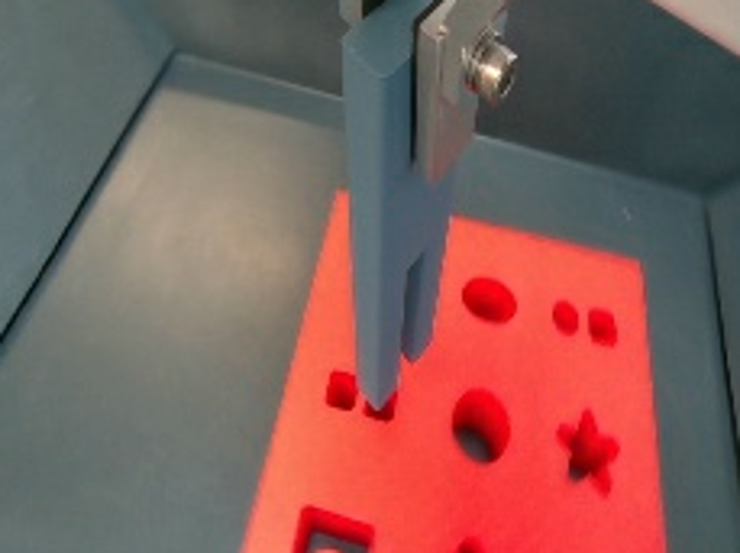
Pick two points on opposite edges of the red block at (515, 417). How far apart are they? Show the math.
True size ≈ 22.9 cm
Edge pixels: (282, 417), (651, 417)
Apparent size = 651 − 282 = 369 px
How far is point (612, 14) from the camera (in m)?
0.407
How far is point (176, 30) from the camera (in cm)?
51.2
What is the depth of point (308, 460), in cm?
29.5
